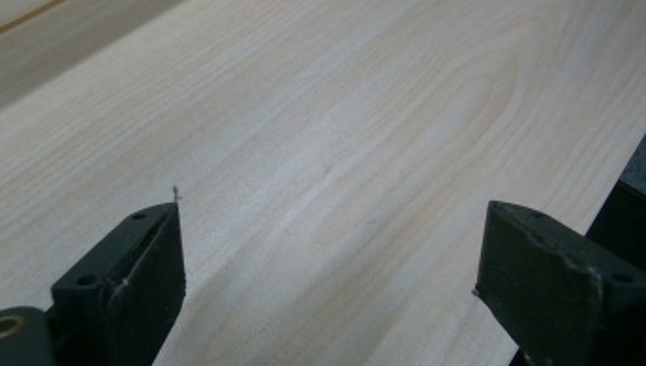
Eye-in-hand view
depth to point (485,160) ... 153 millimetres
point (106,62) camera depth ... 148 millimetres
point (278,36) camera depth ... 167 millimetres
3D dist point (485,160) to point (106,62) ... 145 millimetres
viewer distance to point (57,160) ... 126 millimetres
depth to point (419,344) ... 117 millimetres
closer one (point (509,167), point (449,325)) ... point (449,325)
point (419,344) to point (509,167) straight line ... 75 millimetres
